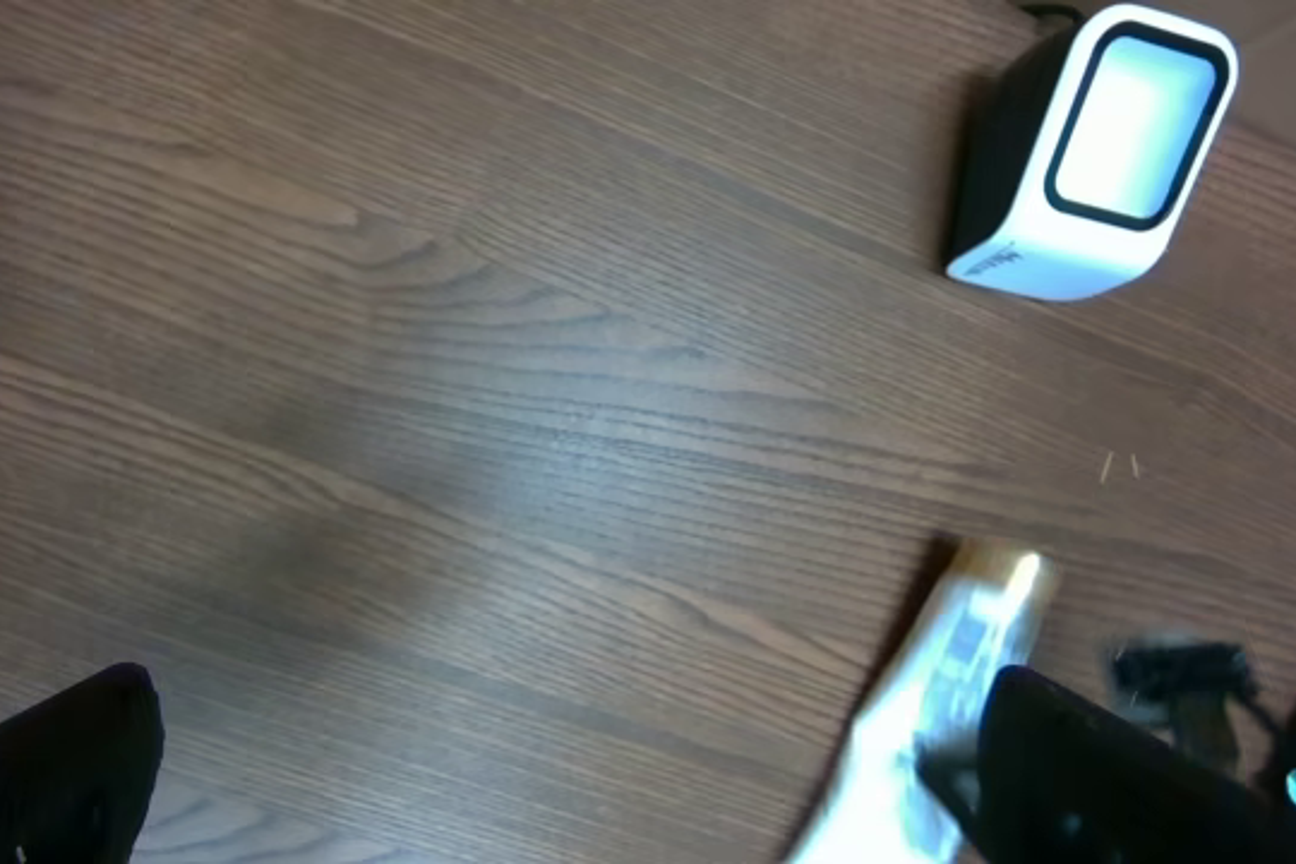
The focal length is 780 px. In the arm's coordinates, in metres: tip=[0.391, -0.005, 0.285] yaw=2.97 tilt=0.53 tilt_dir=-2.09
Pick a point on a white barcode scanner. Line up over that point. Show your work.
White barcode scanner: at (1100, 118)
Going straight down, the gripper lands at: (436, 524)
Gap right in the picture ~ 0.298 m
Gap up in the picture ~ 0.194 m
Picture right, in the arm's axes = (cos(yaw), sin(yaw)) = (cos(2.97), sin(2.97)) = (-0.985, 0.171)
Picture up, in the arm's axes = (-sin(yaw), cos(yaw)) = (-0.171, -0.985)
Move = gap right * picture right + gap up * picture up = 0.298 * (-0.985, 0.171) + 0.194 * (-0.171, -0.985) = (-0.327, -0.140) m
Target = tip + move = (0.391, -0.005) + (-0.327, -0.140) = (0.064, -0.145) m
Distance to move = sqrt((-0.327)**2 + (-0.140)**2) = 0.356 m
Already lined up (within 0.02 m)? 0.356 >= 0.02, so no
